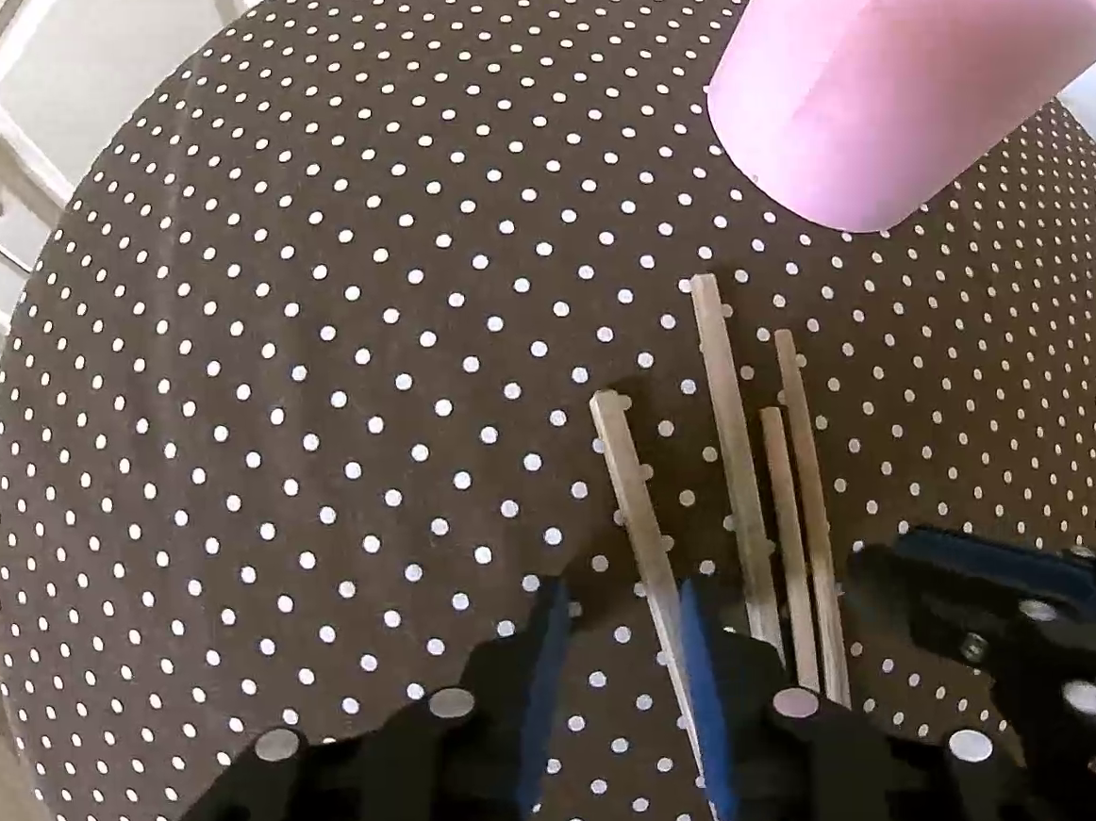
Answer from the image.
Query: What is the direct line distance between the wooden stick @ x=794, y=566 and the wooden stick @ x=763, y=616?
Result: 1.4 centimetres
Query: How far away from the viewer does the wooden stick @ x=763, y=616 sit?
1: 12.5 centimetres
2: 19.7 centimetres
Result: 1
